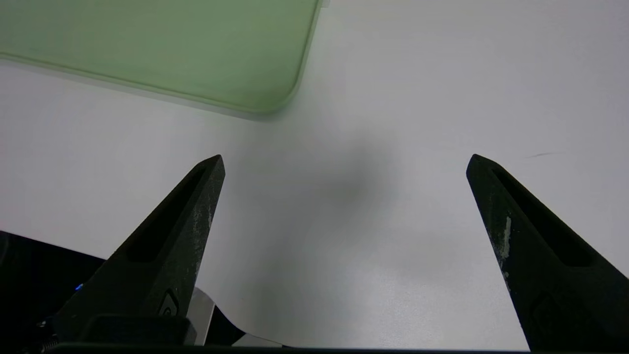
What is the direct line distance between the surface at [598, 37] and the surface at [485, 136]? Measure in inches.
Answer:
4.9 inches
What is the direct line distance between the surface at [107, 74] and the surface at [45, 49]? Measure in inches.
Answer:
2.5 inches
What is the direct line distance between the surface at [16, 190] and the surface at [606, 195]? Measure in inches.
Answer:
18.7 inches
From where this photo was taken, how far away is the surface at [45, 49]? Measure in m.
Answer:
0.282 meters
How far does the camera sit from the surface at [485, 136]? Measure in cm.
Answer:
25.1 centimeters
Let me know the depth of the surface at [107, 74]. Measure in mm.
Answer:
275 millimeters
